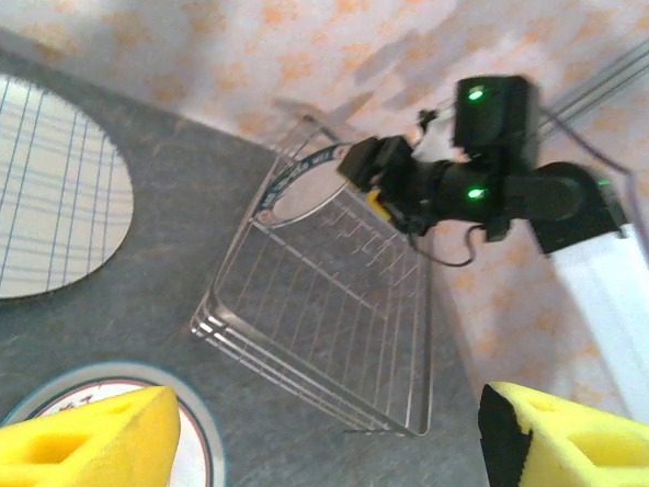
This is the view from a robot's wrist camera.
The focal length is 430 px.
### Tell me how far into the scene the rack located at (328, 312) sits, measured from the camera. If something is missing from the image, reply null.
It's roughly 658 millimetres from the lens.

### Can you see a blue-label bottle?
No

